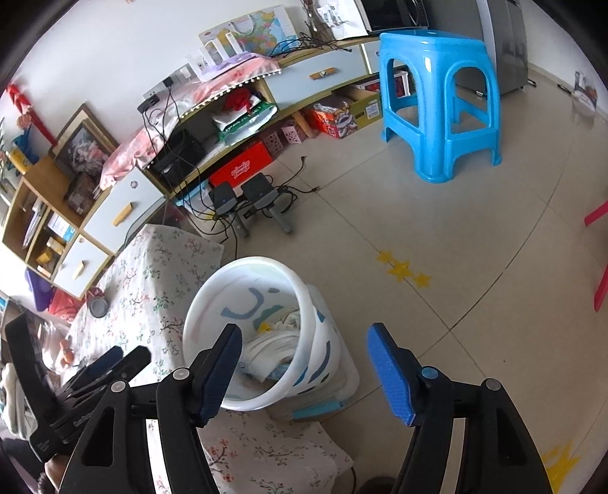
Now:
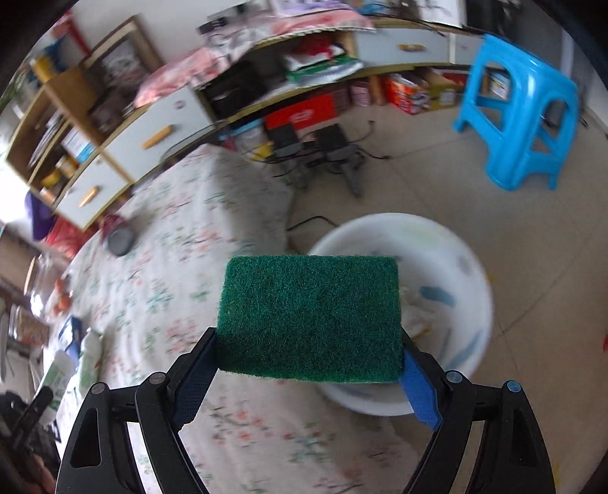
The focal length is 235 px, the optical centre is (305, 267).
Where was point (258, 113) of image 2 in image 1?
[201, 176]
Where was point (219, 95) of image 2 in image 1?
[165, 168]
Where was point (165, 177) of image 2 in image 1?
[123, 255]
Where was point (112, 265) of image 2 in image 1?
[97, 324]
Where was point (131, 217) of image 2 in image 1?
[105, 288]
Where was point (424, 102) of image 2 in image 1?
[349, 122]
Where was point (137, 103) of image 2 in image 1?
[101, 187]
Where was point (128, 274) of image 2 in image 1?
[106, 329]
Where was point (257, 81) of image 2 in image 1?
[195, 147]
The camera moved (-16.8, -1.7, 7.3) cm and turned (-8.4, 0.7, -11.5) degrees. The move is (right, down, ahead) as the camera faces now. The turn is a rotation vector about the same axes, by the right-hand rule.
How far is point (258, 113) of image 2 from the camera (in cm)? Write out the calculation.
In image 1: (201, 176)
Lens distortion: too large to triangulate
Estimated depth ≈ 70.9 cm
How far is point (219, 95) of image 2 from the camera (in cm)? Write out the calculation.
In image 1: (165, 168)
Lens distortion: too large to triangulate
Estimated depth ≈ 55.9 cm
